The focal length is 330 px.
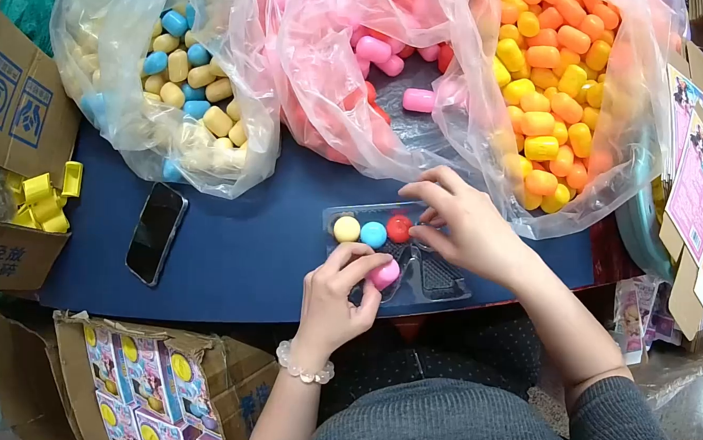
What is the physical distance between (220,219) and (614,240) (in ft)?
1.98

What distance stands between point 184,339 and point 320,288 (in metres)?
0.27

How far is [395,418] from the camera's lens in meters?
0.26

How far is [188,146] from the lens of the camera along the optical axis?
40.8cm

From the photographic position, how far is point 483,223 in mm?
274

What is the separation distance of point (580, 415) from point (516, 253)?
19.6 cm

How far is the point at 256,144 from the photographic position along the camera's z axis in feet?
1.22

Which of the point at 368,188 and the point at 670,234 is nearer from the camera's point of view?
the point at 670,234

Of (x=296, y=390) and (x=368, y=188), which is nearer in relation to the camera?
(x=296, y=390)

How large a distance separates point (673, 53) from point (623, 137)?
0.668 feet

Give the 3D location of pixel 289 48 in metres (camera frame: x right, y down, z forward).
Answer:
(-0.077, -0.191, 0.331)

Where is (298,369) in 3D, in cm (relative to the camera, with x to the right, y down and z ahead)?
(-6.4, 16.3, 33.5)

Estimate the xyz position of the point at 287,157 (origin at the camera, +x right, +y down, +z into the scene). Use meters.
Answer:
(-0.089, -0.084, 0.439)

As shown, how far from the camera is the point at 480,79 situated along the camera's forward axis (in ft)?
1.00

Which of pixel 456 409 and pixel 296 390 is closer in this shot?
pixel 456 409

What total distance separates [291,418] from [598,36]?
62.8 cm

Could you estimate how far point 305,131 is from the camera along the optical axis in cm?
38.0

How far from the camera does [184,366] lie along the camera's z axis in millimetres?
466

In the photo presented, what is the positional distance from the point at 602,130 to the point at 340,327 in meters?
0.39

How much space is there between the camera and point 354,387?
45.0 cm

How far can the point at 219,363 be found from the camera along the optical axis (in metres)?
0.42
